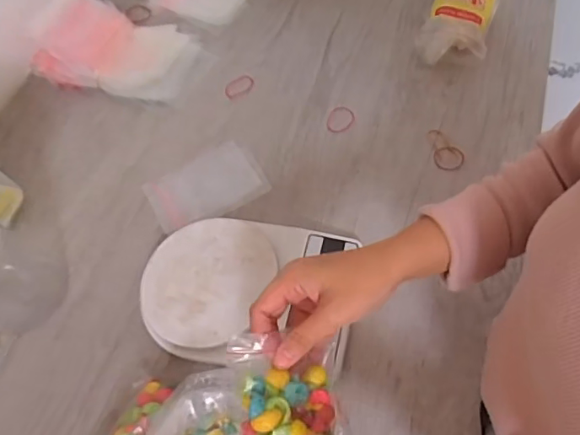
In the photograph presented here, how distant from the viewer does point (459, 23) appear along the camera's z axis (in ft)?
2.011

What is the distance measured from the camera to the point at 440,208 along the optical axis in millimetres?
374

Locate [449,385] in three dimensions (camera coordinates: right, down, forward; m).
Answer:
(0.155, 0.164, 0.474)

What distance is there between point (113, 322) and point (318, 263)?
12.07 inches

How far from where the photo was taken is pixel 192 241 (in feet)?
1.823

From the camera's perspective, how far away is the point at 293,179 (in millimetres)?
603

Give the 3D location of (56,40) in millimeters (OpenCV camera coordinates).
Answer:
(-281, -220, 677)

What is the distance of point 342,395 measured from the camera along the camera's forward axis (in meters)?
0.487

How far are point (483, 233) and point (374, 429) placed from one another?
0.220 m

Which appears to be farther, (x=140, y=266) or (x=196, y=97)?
(x=196, y=97)

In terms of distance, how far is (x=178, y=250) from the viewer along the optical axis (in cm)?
55.2

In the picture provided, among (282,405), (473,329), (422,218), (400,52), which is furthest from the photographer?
(400,52)

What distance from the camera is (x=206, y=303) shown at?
52.1cm

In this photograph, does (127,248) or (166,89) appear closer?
(127,248)

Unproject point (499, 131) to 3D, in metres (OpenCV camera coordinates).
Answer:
(0.258, -0.106, 0.582)

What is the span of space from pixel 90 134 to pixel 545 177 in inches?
21.61

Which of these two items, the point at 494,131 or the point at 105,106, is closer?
the point at 494,131

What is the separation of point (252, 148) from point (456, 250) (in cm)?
33.7

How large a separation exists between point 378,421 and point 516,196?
0.247m

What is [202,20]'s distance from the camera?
764 mm

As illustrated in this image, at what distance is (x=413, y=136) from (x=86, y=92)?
43.8cm

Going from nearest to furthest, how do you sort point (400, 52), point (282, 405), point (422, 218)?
point (282, 405) → point (422, 218) → point (400, 52)

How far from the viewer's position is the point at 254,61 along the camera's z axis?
707mm
